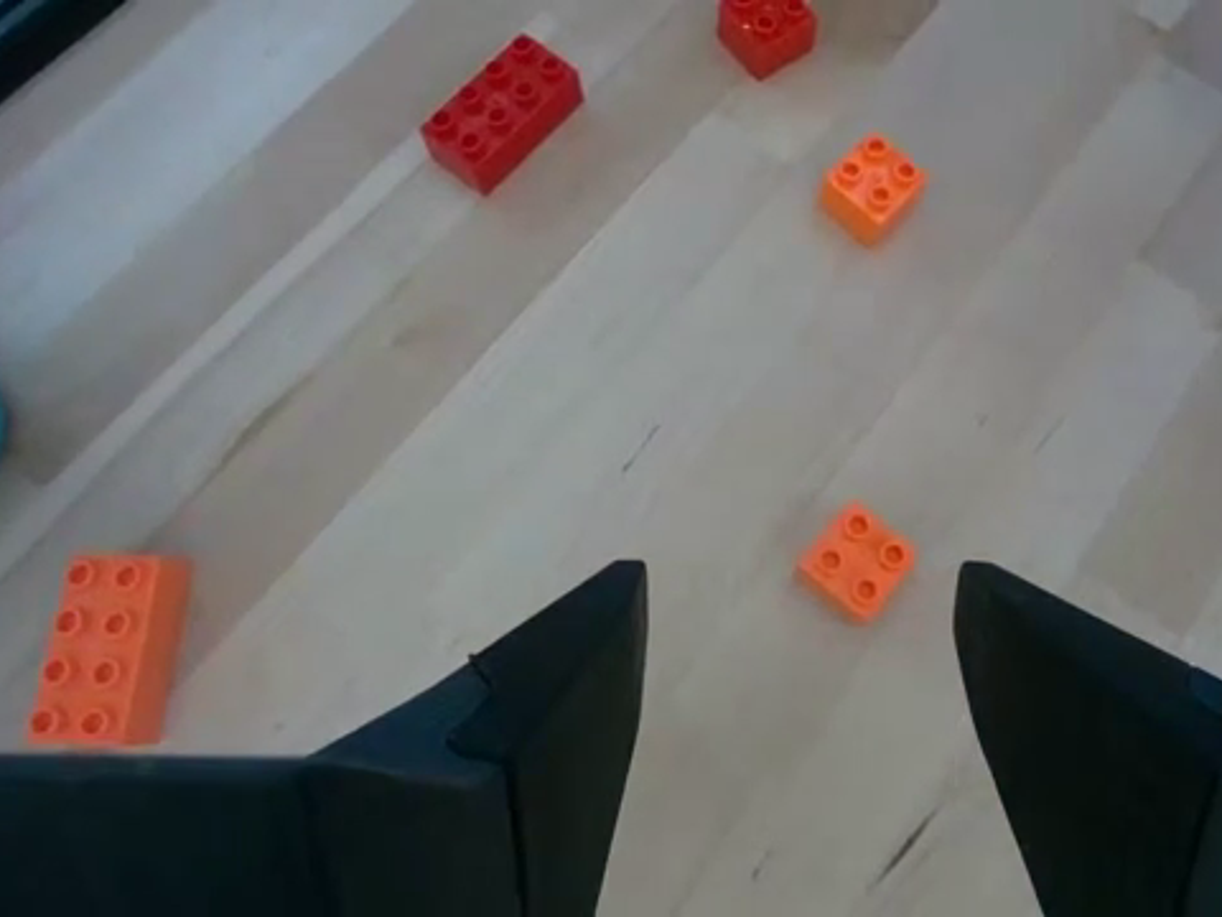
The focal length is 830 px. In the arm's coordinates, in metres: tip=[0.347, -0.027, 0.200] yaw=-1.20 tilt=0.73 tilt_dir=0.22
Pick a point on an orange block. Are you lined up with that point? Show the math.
Orange block: at (118, 620)
Where the gripper would land if lowered vertically: (674, 721)
Gap right in the image ≈ -0.191 m
Gap up in the image ≈ 0.030 m
Image right, in the arm's axes = (cos(yaw), sin(yaw)) = (cos(-1.20), sin(-1.20)) = (0.362, -0.932)
Image up, in the arm's axes = (-sin(yaw), cos(yaw)) = (0.932, 0.362)
Move = gap right · image right + gap up · image up = -0.191 · (0.362, -0.932) + 0.030 · (0.932, 0.362) = (-0.041, 0.189) m
New position = tip + move = (0.347, -0.027) + (-0.041, 0.189) = (0.306, 0.162) m
Length of the move = √((-0.041)² + 0.189²) = 0.193 m
Lined up (within 0.02 m)? 0.193 ≥ 0.02, so no
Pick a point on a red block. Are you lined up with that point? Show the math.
Red block: at (520, 98)
Where the gripper would land if lowered vertically: (674, 721)
Gap right in the image ≈ -0.072 m
Gap up in the image ≈ 0.243 m
Image right, in the arm's axes = (cos(yaw), sin(yaw)) = (cos(-1.20), sin(-1.20)) = (0.362, -0.932)
Image up, in the arm's axes = (-sin(yaw), cos(yaw)) = (0.932, 0.362)
Move = gap right · image right + gap up · image up = -0.072 · (0.362, -0.932) + 0.243 · (0.932, 0.362) = (0.200, 0.155) m
New position = tip + move = (0.347, -0.027) + (0.200, 0.155) = (0.547, 0.128) m
Length of the move = √(0.200² + 0.155²) = 0.253 m
Lined up (within 0.02 m)? 0.253 ≥ 0.02, so no
